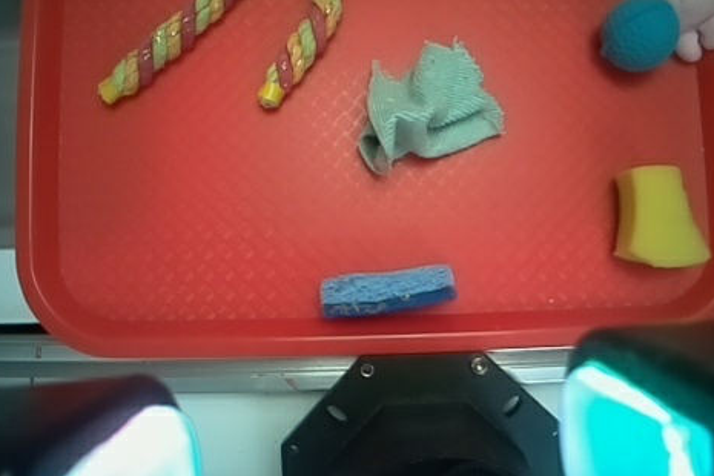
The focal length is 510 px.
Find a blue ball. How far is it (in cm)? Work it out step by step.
Position in the image: (641, 34)
Opposite edges: (602, 33), (679, 33)
Apparent size = 679 - 602 = 77 px
Real size ≈ 4.0 cm
Distance = focal length × real size / apparent size = 510 × 4.0 / 77 = 26.5 cm
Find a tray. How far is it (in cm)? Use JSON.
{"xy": [186, 215], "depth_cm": 28.7}
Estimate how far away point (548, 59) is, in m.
0.293
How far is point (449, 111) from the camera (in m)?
0.264
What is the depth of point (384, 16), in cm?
29.3
